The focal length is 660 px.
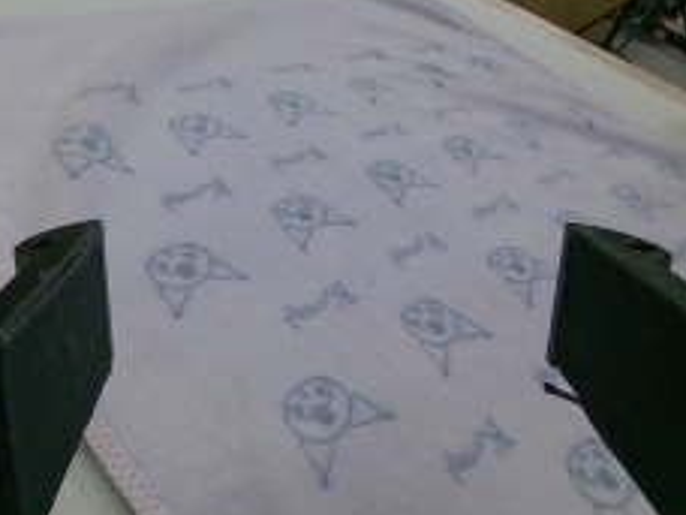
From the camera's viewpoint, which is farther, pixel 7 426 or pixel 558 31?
pixel 558 31

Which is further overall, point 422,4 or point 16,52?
point 422,4

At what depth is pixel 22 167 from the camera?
0.679ft

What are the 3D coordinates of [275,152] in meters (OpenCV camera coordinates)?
(-0.028, -0.042, 0.260)

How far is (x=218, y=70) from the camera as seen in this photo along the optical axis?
0.990 ft

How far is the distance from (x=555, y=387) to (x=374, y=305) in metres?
0.06

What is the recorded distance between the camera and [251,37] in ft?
1.12

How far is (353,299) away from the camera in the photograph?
20.8cm

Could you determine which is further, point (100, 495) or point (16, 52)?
point (16, 52)

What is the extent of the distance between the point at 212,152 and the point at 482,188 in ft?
0.39

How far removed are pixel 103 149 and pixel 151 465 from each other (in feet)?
0.42

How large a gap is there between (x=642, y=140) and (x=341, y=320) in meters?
0.26

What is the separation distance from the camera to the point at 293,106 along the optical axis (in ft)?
0.97

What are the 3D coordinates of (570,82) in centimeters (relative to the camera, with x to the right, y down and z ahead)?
(14.2, -11.1, 42.7)

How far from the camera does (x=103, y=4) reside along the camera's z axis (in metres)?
0.32

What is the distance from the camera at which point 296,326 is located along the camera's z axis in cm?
19.1

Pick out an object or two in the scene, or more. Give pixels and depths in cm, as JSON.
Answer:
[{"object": "towel", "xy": [353, 173], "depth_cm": 26.5}]

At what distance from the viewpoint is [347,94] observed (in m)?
0.32
